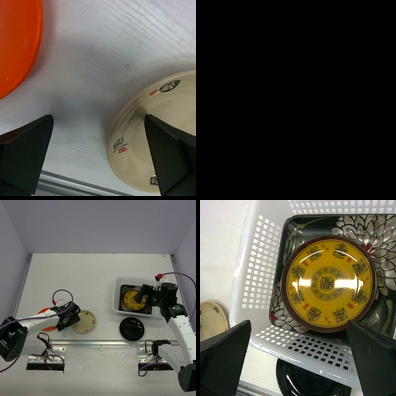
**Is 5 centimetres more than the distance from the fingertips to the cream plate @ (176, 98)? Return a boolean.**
False

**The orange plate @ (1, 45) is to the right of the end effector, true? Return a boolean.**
False

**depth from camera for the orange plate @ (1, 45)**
Approximately 11.1 centimetres.

